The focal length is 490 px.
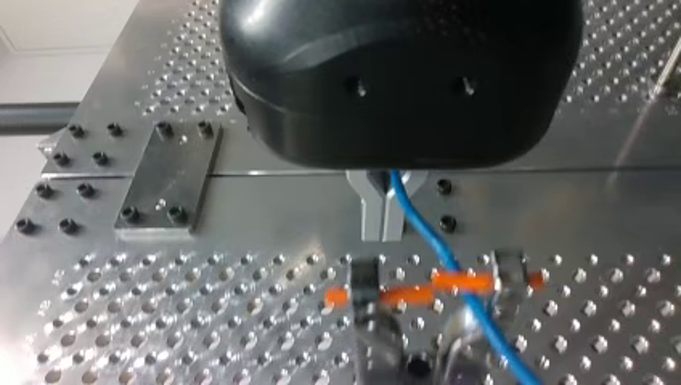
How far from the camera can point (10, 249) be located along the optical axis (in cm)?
31.1

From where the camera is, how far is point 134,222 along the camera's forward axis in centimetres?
31.1

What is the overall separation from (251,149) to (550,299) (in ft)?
0.72

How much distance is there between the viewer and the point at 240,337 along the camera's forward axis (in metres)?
0.26

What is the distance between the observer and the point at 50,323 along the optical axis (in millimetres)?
276

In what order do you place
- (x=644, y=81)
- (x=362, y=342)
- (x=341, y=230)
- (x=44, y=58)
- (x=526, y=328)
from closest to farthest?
(x=362, y=342), (x=526, y=328), (x=341, y=230), (x=644, y=81), (x=44, y=58)

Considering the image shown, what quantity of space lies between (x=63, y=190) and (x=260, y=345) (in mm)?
191

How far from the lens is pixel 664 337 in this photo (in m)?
0.25

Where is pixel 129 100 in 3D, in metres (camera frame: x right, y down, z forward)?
(-0.176, -0.087, 0.398)

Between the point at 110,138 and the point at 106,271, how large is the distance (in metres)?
0.12

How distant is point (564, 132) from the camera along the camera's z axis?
344mm

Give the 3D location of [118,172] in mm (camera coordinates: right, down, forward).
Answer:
(-161, -25, 347)

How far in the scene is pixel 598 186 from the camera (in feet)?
1.02

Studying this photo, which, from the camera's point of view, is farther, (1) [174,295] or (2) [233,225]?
(2) [233,225]

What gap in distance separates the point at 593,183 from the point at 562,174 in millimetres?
19

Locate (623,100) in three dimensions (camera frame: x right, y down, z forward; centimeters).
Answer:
(20.5, -7.9, 36.2)

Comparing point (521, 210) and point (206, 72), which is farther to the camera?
point (206, 72)

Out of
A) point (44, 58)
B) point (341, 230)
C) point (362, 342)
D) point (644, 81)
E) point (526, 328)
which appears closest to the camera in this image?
point (362, 342)

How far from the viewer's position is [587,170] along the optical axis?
0.32 meters

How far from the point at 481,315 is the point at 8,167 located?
1.61 meters

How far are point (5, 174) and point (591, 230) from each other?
1530 millimetres

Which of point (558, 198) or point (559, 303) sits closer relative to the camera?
point (559, 303)

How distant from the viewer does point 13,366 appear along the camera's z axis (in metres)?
0.26
